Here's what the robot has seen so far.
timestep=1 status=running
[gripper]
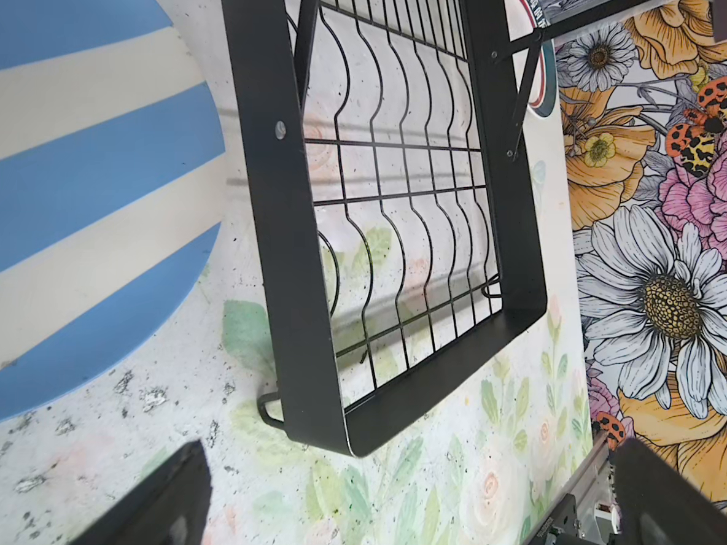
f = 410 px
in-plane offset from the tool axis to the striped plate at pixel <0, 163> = left: 16 centimetres; up: 4 centimetres
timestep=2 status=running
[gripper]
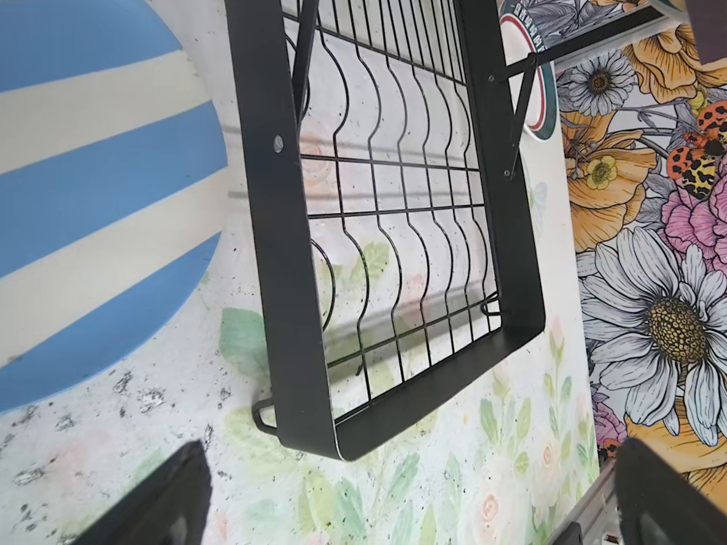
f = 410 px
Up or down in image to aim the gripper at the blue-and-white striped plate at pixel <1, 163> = up
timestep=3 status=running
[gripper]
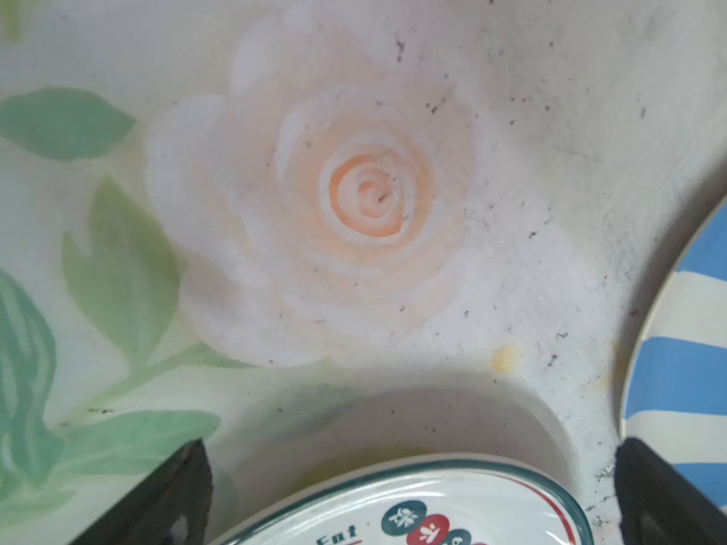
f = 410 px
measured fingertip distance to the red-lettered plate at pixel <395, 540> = 9 centimetres
